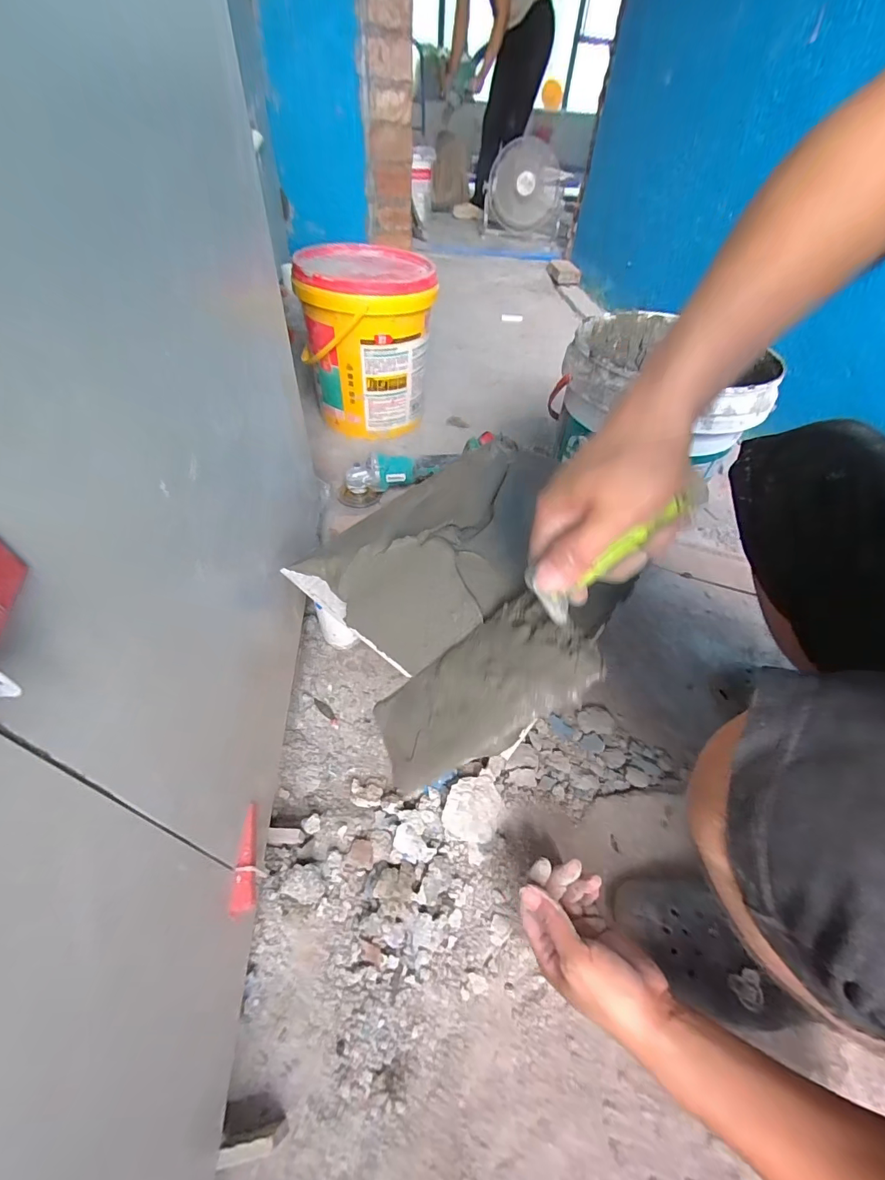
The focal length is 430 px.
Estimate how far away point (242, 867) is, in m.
0.368
